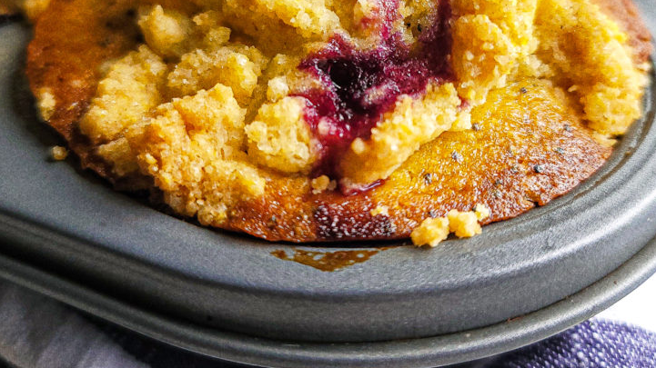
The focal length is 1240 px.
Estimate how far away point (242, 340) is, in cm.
16.6
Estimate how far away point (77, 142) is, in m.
0.183
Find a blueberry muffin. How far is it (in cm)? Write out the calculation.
Position in the image: (344, 55)
Endpoints: (32, 51), (647, 60)
Span in pixels = √((647 - 32)² + (60 - 51)²) = 615 px
Actual span ≈ 9.1 cm
Distance = focal length · actual span / span in pixels = 1240 · 9.1 / 615 = 18.3 cm
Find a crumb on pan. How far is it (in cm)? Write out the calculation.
Position in the image: (449, 226)
Endpoints: (410, 239), (489, 214)
Span in pixels = √((489 - 410)² + (239 - 214)²) = 83 px
Actual span ≈ 1.1 cm
Distance = focal length · actual span / span in pixels = 1240 · 1.1 / 83 = 16.4 cm
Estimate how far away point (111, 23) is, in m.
0.202
